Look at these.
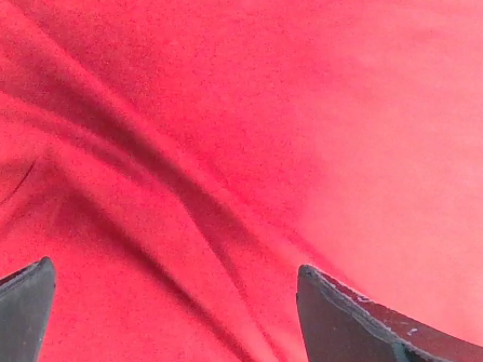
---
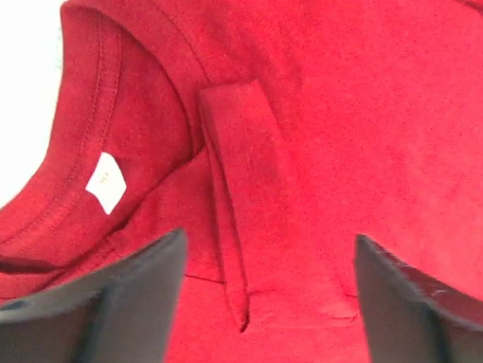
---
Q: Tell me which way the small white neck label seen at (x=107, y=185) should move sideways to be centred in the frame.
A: right
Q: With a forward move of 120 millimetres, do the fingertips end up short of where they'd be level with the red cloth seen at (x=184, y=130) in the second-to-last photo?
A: No
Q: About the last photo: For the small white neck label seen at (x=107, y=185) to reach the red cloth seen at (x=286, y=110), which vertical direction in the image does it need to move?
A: up
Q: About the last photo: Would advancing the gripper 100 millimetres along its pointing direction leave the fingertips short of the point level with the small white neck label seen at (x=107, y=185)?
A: No
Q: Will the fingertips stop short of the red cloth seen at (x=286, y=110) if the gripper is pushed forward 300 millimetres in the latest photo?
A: No
